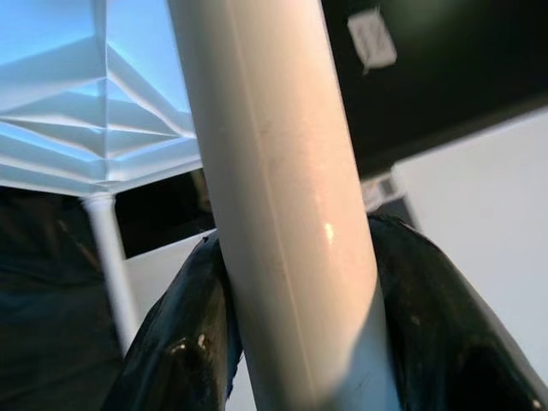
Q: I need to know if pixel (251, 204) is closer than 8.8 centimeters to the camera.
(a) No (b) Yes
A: b
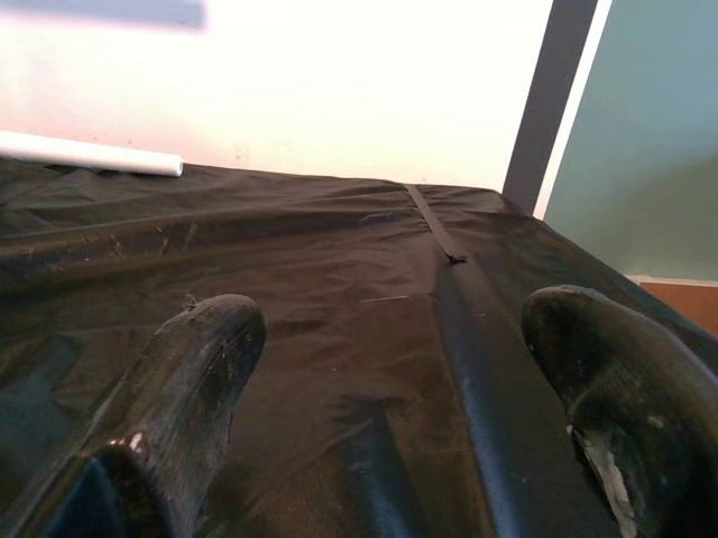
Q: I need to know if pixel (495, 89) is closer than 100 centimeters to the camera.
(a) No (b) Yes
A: b
